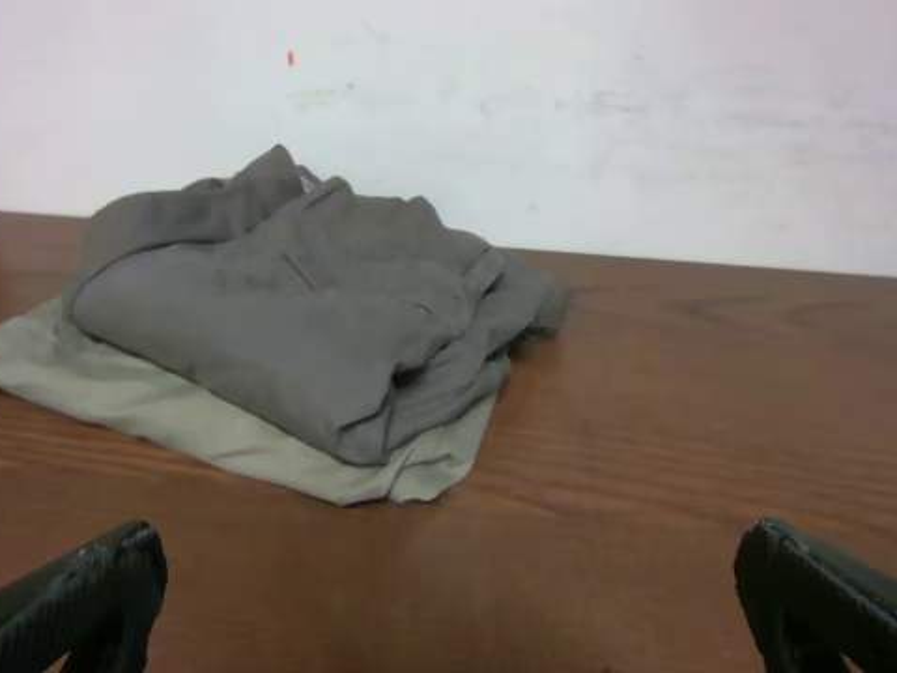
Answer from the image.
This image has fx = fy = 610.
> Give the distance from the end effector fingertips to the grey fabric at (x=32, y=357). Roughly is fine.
The grey fabric at (x=32, y=357) is 37 centimetres away.
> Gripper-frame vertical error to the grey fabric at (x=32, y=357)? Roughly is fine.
Move 10 centimetres down.
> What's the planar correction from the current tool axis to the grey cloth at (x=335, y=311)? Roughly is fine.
It's 7 centimetres left and 7 centimetres down in the gripper's frame.
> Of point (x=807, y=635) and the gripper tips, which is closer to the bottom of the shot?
Point (x=807, y=635) is nearer the bottom of the shot than the gripper tips.
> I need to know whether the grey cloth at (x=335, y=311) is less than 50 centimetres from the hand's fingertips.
Yes.
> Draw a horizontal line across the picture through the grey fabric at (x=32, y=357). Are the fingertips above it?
No.
